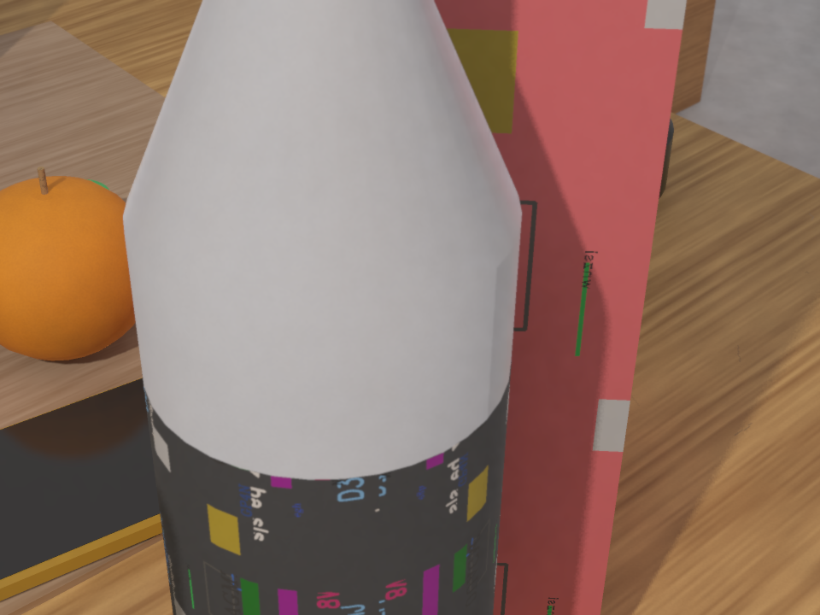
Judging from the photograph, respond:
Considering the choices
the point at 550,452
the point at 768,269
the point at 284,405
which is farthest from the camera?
the point at 768,269

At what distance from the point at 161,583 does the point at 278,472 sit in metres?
0.20

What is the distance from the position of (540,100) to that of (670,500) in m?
0.21

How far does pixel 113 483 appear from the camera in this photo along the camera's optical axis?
1.480 feet

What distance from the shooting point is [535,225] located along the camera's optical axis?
0.31 metres

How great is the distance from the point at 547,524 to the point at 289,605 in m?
0.11

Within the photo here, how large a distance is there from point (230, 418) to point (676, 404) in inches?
11.41

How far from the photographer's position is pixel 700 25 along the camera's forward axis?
6.331 feet

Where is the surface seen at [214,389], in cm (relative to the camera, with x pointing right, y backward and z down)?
(-3.5, -24.6, 1.5)

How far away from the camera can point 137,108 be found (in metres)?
0.68

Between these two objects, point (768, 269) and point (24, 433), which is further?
point (768, 269)

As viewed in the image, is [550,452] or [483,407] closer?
[483,407]

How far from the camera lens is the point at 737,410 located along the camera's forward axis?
50.3 centimetres

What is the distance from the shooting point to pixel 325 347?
0.23 meters

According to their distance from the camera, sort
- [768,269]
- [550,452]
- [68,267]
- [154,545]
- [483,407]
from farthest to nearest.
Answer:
[768,269], [68,267], [154,545], [550,452], [483,407]

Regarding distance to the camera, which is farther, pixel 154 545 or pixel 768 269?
pixel 768 269

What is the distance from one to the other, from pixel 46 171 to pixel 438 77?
1.427 ft

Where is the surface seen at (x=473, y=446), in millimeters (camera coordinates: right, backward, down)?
(12, -266, 27)

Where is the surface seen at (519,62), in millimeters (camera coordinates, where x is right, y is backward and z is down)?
(23, -285, -51)

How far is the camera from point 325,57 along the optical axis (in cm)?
22.2

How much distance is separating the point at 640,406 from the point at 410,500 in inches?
10.17

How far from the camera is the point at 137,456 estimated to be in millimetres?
462

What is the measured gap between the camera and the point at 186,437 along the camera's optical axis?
25.9cm
